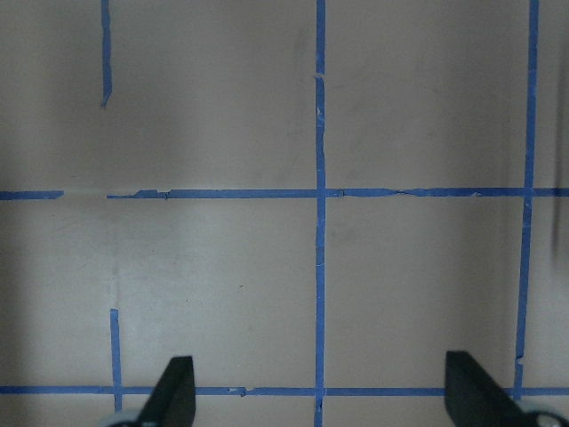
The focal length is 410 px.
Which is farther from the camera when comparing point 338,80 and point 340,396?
point 340,396

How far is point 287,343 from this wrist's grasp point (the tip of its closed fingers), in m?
0.346

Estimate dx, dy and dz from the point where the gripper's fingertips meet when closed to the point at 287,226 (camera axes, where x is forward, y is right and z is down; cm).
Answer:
(32.0, -1.0, -4.5)

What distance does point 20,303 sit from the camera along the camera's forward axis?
49.3 cm

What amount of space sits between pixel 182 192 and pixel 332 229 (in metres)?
0.180

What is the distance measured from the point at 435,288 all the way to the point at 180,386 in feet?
1.353

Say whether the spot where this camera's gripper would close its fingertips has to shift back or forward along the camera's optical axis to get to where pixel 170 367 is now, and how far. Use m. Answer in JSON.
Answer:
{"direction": "back", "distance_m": 0.025}

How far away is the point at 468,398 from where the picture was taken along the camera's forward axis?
0.416 ft

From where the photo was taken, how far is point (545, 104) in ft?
1.516

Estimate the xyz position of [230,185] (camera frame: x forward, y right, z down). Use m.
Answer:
(0.478, -0.063, -0.034)

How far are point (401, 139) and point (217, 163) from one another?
21.2 centimetres

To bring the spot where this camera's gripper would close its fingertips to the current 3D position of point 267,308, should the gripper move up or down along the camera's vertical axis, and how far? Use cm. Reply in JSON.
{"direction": "down", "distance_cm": 5.3}

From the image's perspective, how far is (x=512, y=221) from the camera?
0.474m

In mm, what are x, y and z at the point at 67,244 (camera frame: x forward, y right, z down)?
(486, -257, 34)

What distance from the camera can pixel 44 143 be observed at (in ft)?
1.562

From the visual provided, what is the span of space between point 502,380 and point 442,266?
0.515 ft

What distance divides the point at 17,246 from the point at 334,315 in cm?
38.4

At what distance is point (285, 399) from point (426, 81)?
16.03 inches

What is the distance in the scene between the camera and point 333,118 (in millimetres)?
469

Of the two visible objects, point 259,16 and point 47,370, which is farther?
point 47,370

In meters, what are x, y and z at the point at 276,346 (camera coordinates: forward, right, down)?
(0.493, -0.010, 0.157)

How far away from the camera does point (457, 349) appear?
0.489 meters

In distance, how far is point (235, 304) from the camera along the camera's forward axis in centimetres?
49.0

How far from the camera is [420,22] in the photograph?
45.9 centimetres
